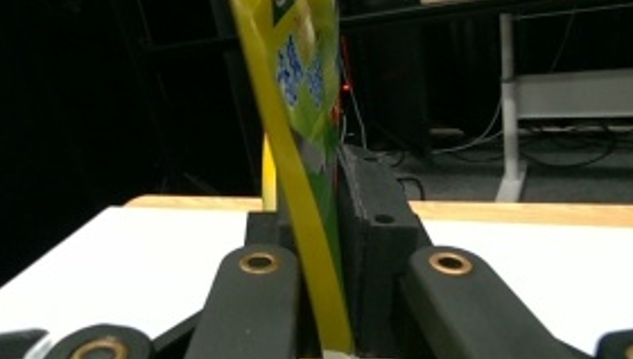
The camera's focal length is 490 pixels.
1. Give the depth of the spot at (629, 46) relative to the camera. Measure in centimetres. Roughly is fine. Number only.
166
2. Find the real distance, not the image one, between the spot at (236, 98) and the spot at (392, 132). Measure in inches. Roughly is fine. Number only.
24
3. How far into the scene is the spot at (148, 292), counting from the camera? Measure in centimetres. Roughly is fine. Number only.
49
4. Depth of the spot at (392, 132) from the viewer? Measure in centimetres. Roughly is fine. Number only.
190
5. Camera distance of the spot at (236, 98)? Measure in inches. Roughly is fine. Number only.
68
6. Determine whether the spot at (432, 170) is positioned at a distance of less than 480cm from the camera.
yes
